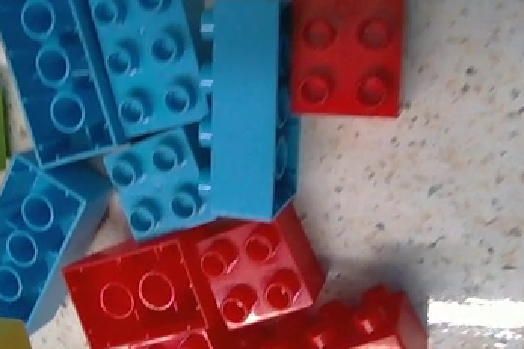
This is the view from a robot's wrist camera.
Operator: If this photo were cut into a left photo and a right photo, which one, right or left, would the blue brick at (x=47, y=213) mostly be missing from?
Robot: Right
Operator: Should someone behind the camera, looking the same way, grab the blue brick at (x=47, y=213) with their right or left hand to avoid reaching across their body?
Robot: Left
